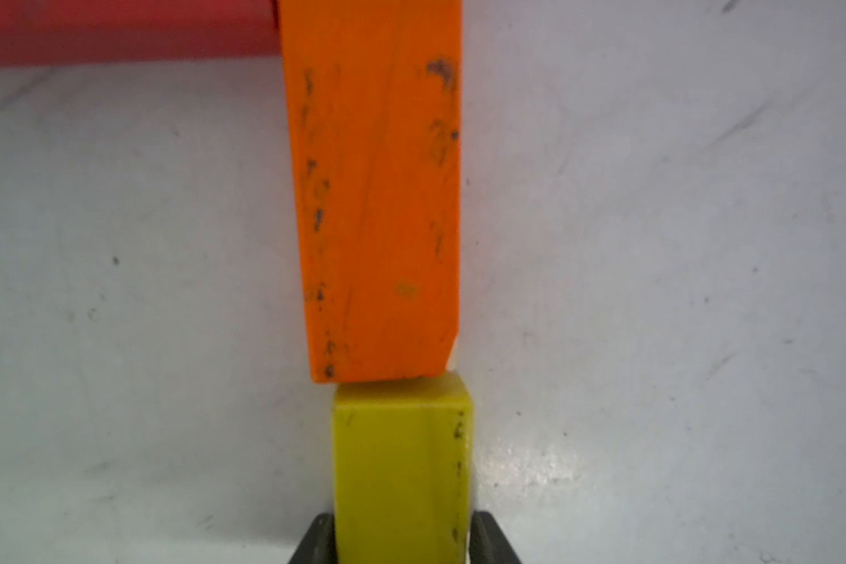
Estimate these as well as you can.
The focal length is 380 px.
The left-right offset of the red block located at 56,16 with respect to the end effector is 0.05 m to the left.
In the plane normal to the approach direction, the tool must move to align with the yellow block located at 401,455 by 0.00 m to the right and 0.03 m up.
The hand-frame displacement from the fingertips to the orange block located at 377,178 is 0.00 m to the left, 0.08 m up and 0.00 m back.
